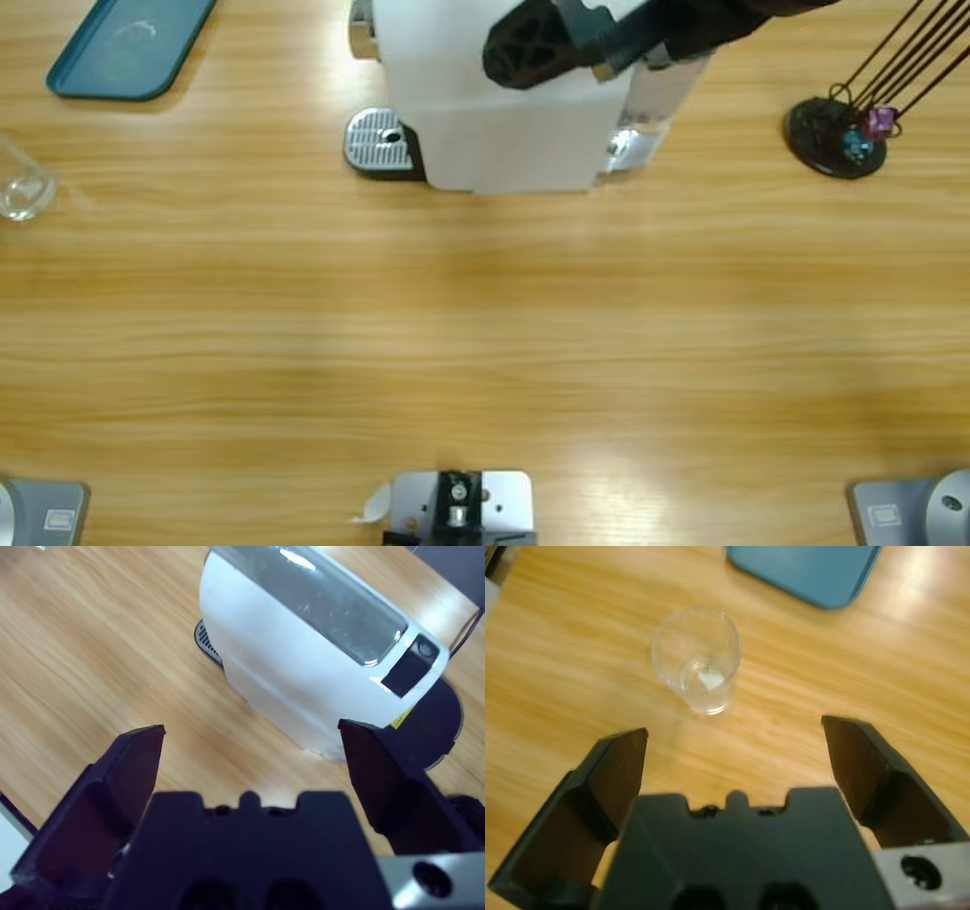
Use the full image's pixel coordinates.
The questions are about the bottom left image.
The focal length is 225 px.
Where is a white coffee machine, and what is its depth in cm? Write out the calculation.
Pixel: (304, 660)
Endpoints: (205, 562), (398, 716)
Apparent size = √((398 - 205)² + (716 - 562)²) = 247 px
True size ≈ 18.7 cm
Depth = focal length × true size / apparent size = 225 × 18.7 / 247 = 17.0 cm
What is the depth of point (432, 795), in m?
0.069
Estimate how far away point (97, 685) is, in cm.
37.4
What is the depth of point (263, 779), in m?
0.367
